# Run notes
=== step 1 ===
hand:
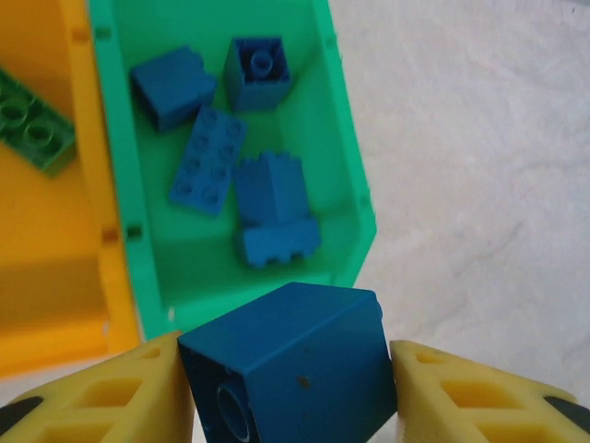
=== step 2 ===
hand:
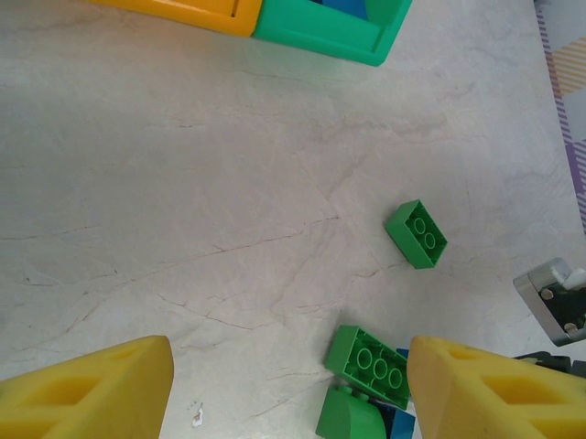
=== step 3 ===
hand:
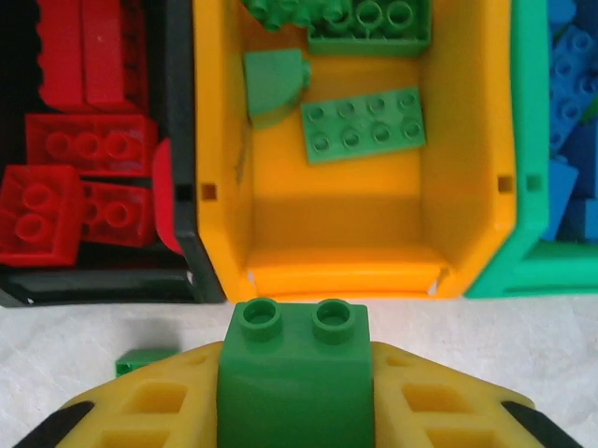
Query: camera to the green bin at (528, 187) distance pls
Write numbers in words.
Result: Fourteen centimetres.
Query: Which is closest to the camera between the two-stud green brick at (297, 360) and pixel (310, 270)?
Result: The two-stud green brick at (297, 360).
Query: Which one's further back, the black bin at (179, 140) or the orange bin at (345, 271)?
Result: The orange bin.
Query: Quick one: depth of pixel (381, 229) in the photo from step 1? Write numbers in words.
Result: Twenty-eight centimetres.
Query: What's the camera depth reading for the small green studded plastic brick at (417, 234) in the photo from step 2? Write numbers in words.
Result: Twenty-nine centimetres.
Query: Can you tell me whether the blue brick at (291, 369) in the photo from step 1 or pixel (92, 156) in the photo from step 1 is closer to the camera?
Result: The blue brick at (291, 369) in the photo from step 1.
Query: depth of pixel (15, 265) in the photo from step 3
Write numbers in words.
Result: Eighteen centimetres.
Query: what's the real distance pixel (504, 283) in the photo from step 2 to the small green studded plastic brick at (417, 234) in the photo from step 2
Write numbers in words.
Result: Seventeen centimetres.
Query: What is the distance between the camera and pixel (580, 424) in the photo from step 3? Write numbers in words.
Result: Twenty-two centimetres.
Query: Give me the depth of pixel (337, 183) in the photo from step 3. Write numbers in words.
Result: Twenty-two centimetres.
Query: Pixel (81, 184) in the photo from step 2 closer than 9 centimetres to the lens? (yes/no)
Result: No.
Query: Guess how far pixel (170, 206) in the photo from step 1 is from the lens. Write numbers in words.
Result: Twenty-three centimetres.
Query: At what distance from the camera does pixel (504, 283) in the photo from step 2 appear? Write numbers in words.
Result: Thirty-eight centimetres.
